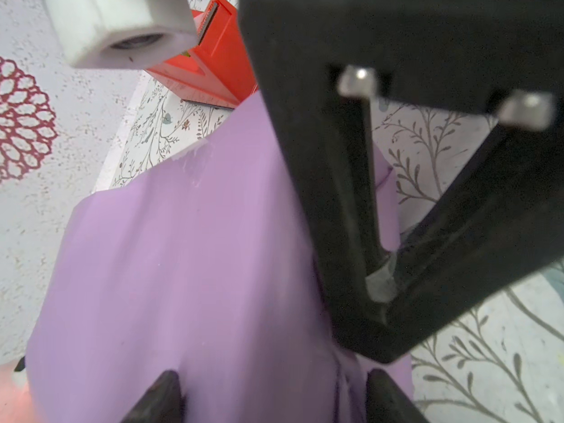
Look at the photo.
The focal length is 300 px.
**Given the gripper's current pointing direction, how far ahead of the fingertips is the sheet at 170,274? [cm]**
3.5 centimeters

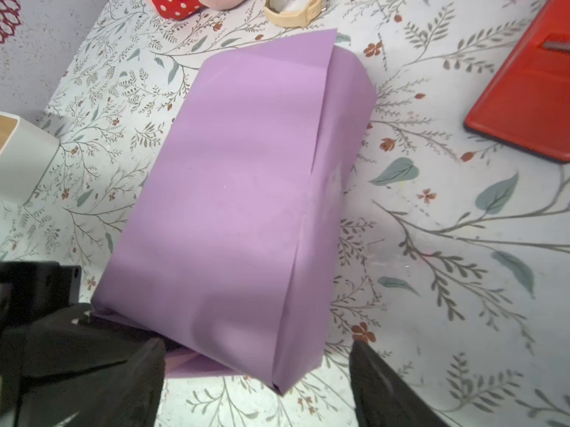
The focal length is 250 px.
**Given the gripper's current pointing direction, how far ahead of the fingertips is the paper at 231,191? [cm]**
7.2 centimeters

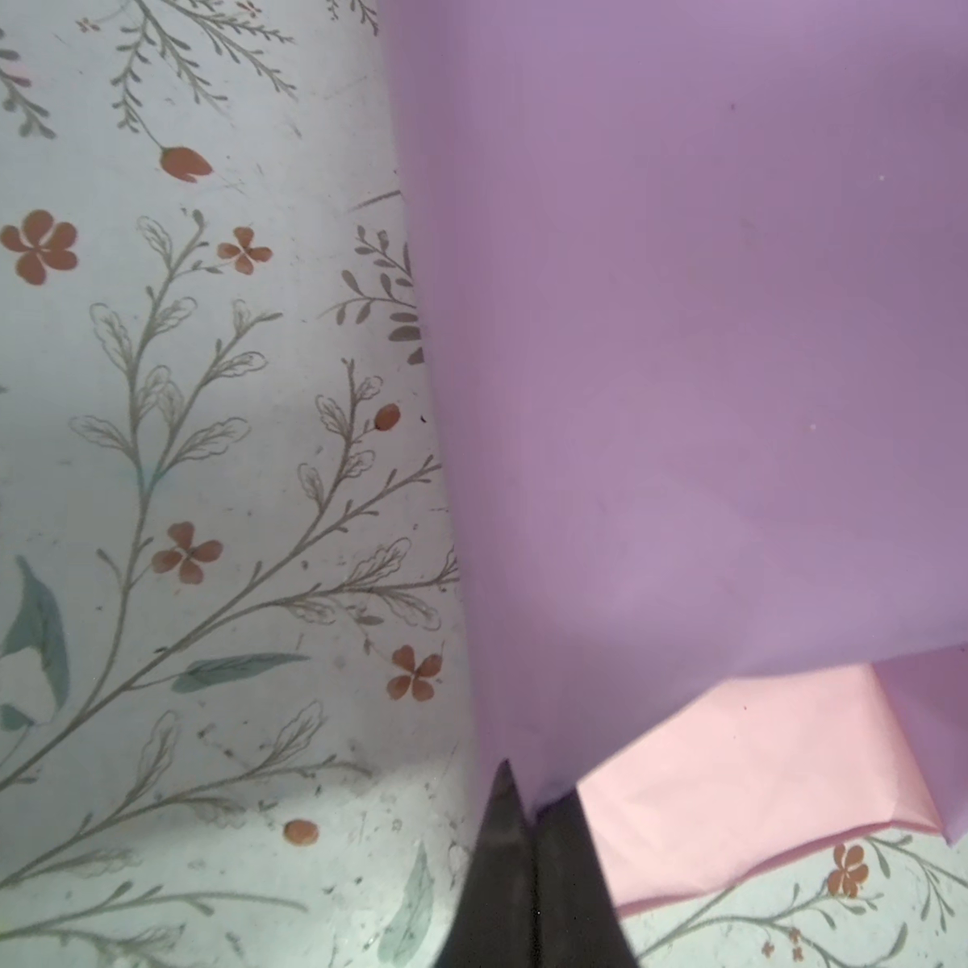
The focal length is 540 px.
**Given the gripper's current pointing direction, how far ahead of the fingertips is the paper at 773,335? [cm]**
3.2 centimeters

